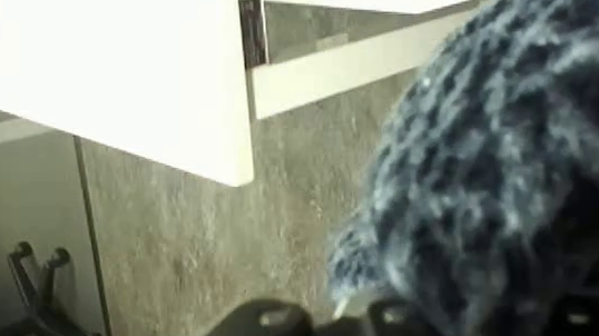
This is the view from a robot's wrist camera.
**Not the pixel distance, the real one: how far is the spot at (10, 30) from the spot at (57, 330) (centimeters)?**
roughly 261.6 cm

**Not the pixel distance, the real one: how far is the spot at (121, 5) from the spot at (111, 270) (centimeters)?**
roughly 249.9 cm

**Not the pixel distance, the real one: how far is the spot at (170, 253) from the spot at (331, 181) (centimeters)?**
roughly 96.2 cm

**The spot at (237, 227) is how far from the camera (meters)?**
roughly 2.479 m

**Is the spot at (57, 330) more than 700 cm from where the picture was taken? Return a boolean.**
false

